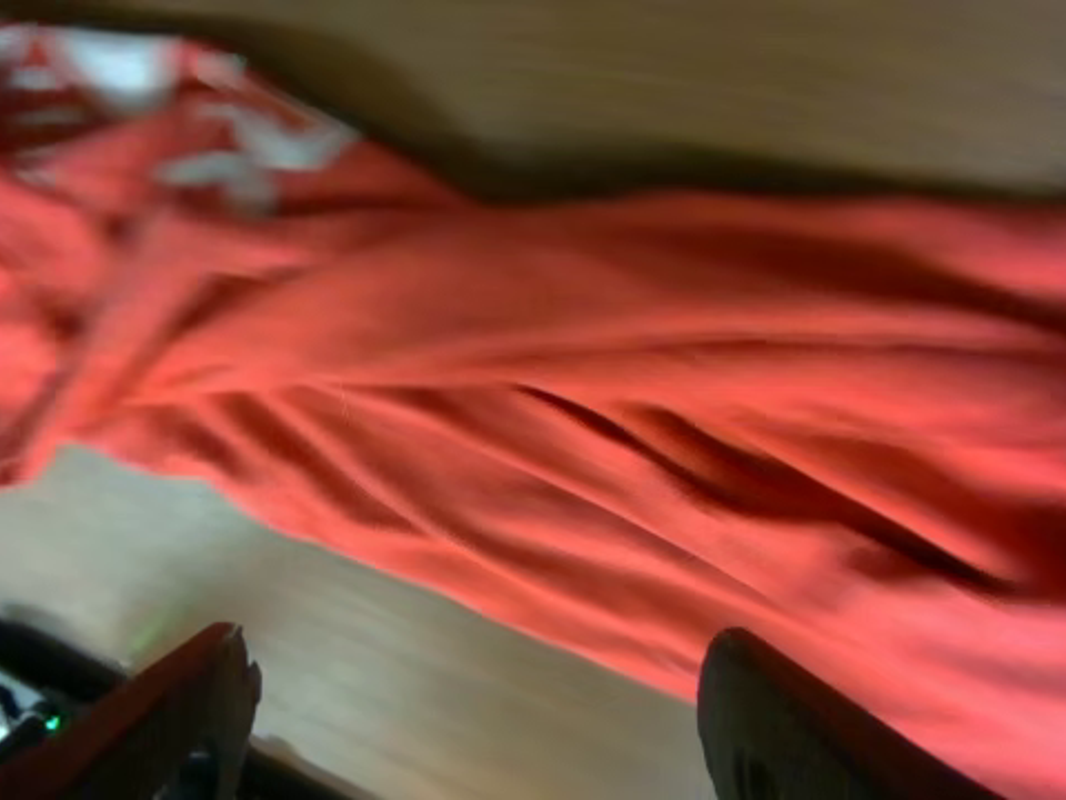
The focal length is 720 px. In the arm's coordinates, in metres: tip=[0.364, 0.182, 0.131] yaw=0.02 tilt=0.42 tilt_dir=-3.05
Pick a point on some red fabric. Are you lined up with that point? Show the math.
Red fabric: pixel (667, 414)
Where the gripper would land: (661, 348)
Offset right in the image ≈ 0.002 m
Offset up in the image ≈ -0.025 m
Image right, in the arm's axes = (cos(yaw), sin(yaw)) = (cos(0.02), sin(0.02)) = (1.000, 0.020)
Image up, in the arm's axes = (-sin(yaw), cos(yaw)) = (-0.020, 1.000)
Move = offset right × image right + offset up × image up = 0.002 × (1.000, 0.020) + (-0.025) × (-0.020, 1.000) = (0.003, -0.025) m
Goal = tip + move = (0.364, 0.182) + (0.003, -0.025) = (0.367, 0.157) m
Distance to move = √(0.003² + (-0.025)²) = 0.025 m
Lined up (within 0.02 m)? 0.025 ≥ 0.02, so no
